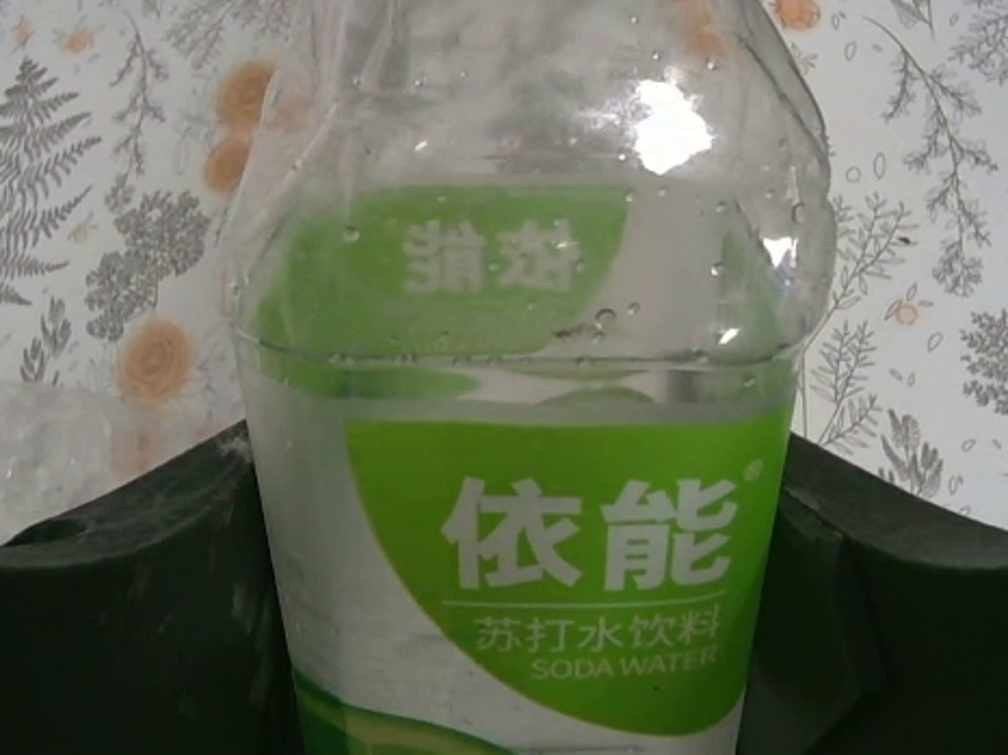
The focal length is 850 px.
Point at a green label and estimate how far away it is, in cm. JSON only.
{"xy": [585, 557], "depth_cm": 7.4}
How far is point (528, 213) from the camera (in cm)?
7.0
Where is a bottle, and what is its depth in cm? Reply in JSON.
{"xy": [531, 277], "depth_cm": 6.9}
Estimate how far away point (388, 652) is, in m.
0.080
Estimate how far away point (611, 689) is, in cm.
8.0
